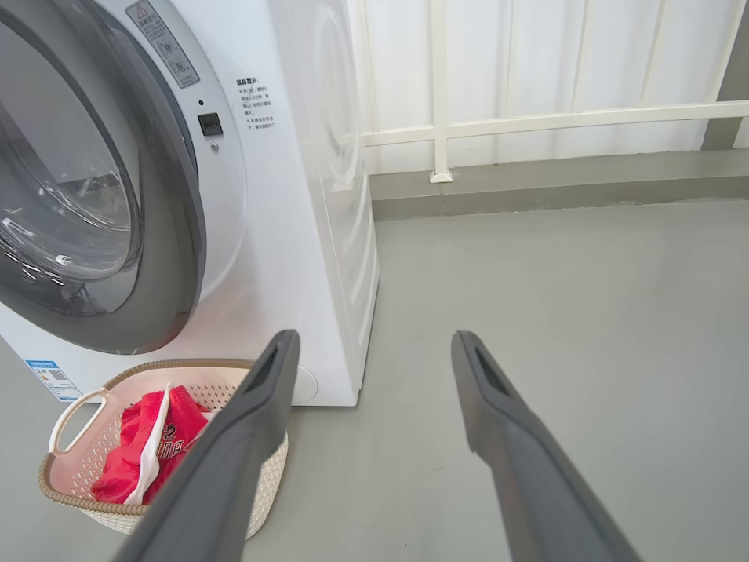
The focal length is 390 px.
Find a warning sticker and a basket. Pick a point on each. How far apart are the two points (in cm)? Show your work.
Warning sticker: at (47, 370), depth ≈ 70.3 cm
Basket: at (211, 378), depth ≈ 62.9 cm
Gap across the image ≈ 33.5 cm
Depth gap = 70.3 - 62.9 = 7.4 cm
Distance = sqrt(gap across the image^2 + depth gap^2) = sqrt(33.5^2 + 7.4^2) = 34.3 cm
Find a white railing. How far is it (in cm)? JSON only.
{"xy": [664, 111], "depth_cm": 114.7}
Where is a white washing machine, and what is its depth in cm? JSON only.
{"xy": [201, 92], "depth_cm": 40.2}
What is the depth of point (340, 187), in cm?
58.6
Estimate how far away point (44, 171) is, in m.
0.52
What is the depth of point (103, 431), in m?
0.59
